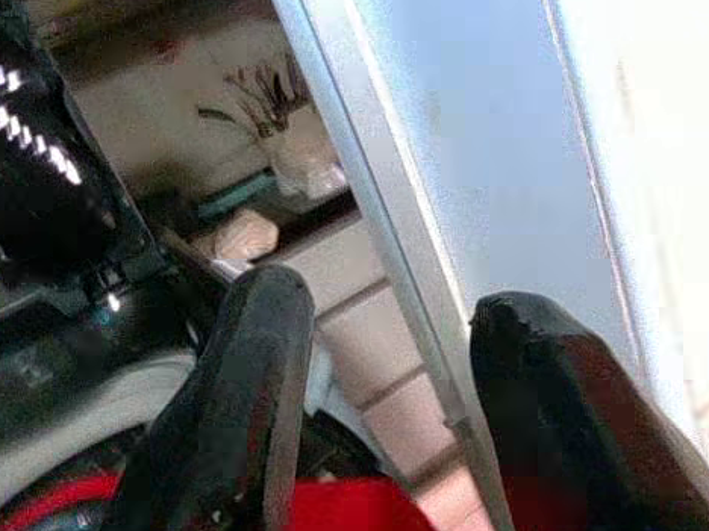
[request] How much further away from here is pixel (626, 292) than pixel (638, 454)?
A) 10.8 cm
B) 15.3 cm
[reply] B) 15.3 cm
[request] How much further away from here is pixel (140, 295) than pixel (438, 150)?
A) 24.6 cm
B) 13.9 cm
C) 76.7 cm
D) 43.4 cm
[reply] D) 43.4 cm
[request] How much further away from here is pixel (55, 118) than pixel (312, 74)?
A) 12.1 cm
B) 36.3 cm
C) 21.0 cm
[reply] B) 36.3 cm
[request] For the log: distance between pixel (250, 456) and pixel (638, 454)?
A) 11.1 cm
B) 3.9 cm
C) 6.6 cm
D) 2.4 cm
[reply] B) 3.9 cm
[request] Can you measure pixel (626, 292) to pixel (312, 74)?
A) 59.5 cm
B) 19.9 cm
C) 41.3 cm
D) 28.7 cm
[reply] B) 19.9 cm
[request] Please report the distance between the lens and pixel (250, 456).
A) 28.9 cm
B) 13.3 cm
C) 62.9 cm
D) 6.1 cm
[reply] D) 6.1 cm
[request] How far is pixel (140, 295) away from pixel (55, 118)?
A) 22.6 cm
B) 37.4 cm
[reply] A) 22.6 cm
